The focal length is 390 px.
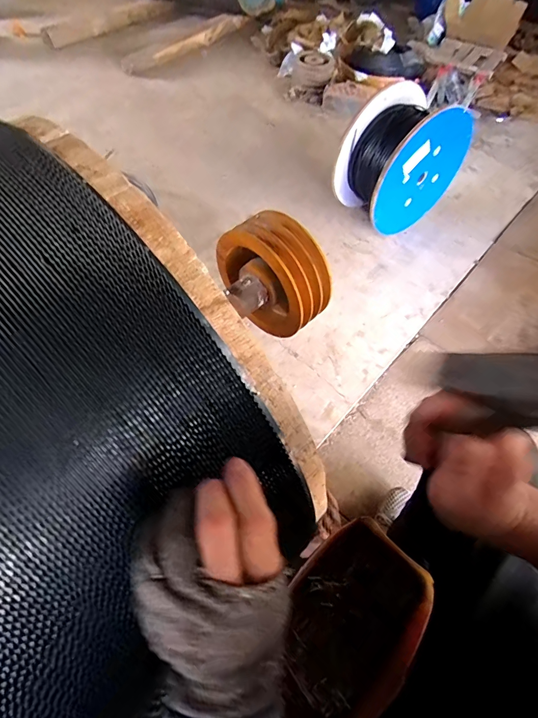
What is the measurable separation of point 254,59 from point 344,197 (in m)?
1.585

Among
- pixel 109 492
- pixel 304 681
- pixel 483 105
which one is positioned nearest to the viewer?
pixel 304 681

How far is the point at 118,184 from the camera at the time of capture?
1.019 ft

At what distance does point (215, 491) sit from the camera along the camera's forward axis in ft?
0.731

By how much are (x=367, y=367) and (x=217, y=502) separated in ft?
3.116

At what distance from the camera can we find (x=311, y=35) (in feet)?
7.190

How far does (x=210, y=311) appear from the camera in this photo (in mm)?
303

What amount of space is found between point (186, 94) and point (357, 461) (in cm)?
191.9

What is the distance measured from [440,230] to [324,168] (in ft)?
1.786

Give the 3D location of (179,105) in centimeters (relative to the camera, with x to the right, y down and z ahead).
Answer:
(-44.2, -125.3, 191.6)

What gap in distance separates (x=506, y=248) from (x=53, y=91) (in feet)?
7.739

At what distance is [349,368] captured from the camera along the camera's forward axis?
111.3 centimetres

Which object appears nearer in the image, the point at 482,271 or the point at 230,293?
the point at 230,293

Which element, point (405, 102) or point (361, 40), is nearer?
point (405, 102)

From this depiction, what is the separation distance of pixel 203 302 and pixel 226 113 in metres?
2.057

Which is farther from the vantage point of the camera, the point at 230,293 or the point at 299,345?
the point at 299,345

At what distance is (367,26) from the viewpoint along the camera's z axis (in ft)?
7.012

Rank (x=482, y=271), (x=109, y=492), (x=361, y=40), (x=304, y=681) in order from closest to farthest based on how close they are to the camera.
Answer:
(x=304, y=681) → (x=109, y=492) → (x=482, y=271) → (x=361, y=40)

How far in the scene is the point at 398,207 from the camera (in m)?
1.330

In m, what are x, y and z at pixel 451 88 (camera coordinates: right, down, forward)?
(0.848, -1.252, 1.799)

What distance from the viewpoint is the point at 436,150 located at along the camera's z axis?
1205mm

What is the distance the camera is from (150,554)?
203 millimetres

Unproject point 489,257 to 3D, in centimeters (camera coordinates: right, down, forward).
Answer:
(77.7, -35.7, 136.4)
